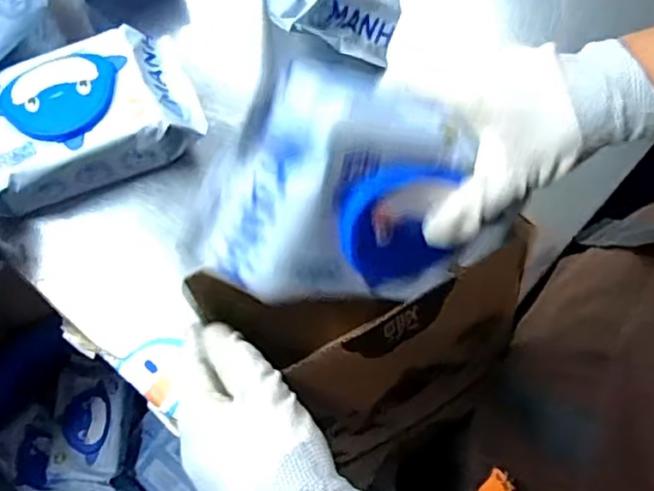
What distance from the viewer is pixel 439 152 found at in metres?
0.35

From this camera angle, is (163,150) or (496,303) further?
(163,150)

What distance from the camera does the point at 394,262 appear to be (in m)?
0.38

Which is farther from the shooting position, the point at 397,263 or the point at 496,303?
the point at 496,303

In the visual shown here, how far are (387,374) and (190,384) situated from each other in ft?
0.43

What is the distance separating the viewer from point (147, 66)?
57.3 centimetres

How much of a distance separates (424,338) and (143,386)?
0.26 m

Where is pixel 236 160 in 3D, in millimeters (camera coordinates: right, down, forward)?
(-48, -43, 331)

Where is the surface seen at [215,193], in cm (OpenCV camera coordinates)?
(-6.0, -2.7, 34.1)

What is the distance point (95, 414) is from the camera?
93.8 cm

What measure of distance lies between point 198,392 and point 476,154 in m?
0.20

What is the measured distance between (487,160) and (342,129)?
0.09 metres

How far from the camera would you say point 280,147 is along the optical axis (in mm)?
318

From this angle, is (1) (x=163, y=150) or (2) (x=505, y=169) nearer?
(2) (x=505, y=169)

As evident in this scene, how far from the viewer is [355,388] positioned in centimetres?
41.4

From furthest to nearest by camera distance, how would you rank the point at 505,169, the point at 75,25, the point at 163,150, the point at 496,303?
1. the point at 75,25
2. the point at 163,150
3. the point at 496,303
4. the point at 505,169

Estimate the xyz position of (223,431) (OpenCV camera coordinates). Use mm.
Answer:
(-57, 101, 339)

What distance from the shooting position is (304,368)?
1.221ft

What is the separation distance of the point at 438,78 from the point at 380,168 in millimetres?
72

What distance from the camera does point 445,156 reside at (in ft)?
1.17

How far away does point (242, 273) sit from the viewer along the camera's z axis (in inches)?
13.85

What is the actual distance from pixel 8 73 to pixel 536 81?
0.43 metres

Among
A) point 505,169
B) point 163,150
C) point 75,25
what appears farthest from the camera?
point 75,25
